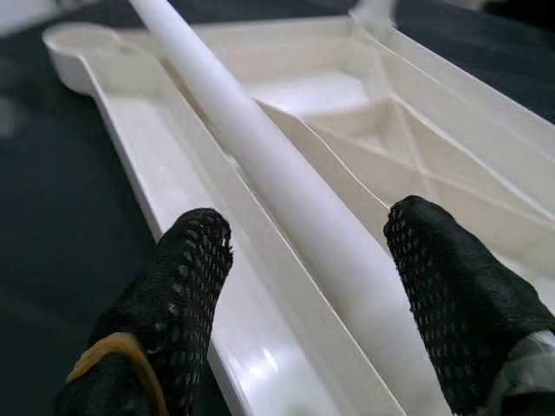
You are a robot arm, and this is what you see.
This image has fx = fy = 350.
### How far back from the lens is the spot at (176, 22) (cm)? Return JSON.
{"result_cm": 22.5}

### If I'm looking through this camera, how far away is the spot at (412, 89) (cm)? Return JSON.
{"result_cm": 30.7}

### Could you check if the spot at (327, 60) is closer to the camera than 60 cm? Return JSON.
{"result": true}

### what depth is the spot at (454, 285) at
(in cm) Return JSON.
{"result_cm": 6.5}

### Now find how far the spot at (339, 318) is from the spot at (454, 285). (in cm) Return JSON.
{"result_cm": 8.8}

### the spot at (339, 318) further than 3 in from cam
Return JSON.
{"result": true}

